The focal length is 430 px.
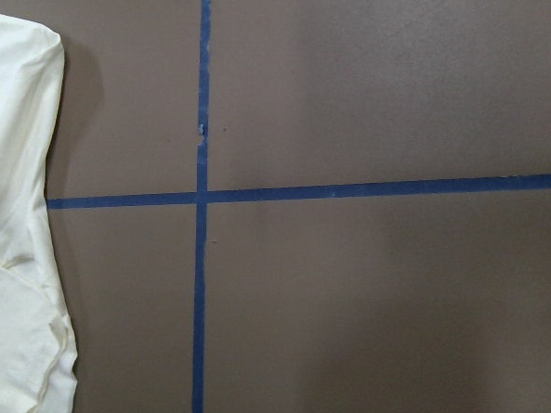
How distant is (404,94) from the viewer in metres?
0.326

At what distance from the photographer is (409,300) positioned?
31.1cm

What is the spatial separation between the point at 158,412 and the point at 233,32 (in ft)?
1.078

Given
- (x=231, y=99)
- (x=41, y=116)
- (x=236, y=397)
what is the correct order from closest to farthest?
1. (x=236, y=397)
2. (x=231, y=99)
3. (x=41, y=116)

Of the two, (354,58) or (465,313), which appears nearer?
(465,313)

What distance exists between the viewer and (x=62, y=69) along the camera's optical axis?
1.378ft

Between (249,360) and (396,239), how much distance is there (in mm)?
147

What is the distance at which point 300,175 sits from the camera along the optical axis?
13.46 inches

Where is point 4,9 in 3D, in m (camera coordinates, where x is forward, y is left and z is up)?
(0.456, 0.292, 0.212)

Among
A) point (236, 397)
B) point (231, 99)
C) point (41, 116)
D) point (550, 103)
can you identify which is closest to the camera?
point (550, 103)

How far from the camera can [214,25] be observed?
37.8 cm

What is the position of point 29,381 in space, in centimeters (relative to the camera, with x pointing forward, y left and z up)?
(39.0, 22.5, -16.1)

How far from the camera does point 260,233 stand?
34.6cm

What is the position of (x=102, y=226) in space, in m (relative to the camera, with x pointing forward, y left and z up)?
(0.390, 0.157, -0.019)

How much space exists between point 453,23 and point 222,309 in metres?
0.284

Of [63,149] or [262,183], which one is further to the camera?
[63,149]

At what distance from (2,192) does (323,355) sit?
34.4cm

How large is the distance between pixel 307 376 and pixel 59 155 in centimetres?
30.7

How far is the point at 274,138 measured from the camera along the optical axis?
0.351 metres

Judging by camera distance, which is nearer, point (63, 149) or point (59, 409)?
point (59, 409)

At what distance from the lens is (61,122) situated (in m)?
0.418

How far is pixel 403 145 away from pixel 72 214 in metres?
0.302

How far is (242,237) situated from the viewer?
35.0 centimetres
